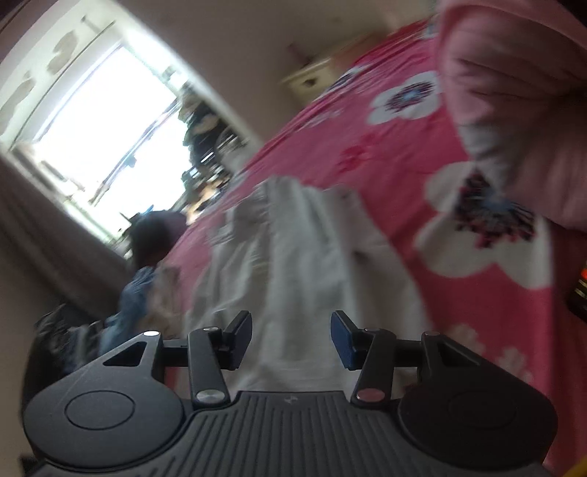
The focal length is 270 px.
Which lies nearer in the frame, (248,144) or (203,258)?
(203,258)

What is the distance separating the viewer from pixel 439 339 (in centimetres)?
8.0

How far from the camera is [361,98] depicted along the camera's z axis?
64.6cm

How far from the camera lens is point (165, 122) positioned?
2464 mm

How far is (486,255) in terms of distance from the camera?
0.218m

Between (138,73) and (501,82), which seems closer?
(501,82)

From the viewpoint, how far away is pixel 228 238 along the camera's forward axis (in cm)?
56.7

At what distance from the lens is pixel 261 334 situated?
33.5 centimetres

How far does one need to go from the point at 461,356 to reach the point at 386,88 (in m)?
0.715

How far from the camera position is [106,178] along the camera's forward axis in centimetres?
240.0

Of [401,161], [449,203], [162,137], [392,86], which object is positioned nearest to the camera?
[449,203]

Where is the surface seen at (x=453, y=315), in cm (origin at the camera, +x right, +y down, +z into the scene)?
(14.0, 5.5, 21.0)

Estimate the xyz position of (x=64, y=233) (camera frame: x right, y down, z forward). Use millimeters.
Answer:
(-1410, -113, 1234)

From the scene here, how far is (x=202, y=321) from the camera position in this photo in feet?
1.427

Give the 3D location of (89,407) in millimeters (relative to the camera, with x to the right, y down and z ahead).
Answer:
(-49, 37, 44)

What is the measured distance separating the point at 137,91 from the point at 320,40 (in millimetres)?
2054

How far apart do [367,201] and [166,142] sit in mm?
2862

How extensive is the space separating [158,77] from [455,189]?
3119 mm

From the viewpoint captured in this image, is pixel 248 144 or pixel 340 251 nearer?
pixel 340 251

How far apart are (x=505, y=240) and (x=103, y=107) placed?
3361mm

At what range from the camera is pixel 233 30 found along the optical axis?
52.41 inches

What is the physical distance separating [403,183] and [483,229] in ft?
0.481

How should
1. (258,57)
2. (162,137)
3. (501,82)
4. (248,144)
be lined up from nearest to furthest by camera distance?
(501,82) → (258,57) → (248,144) → (162,137)
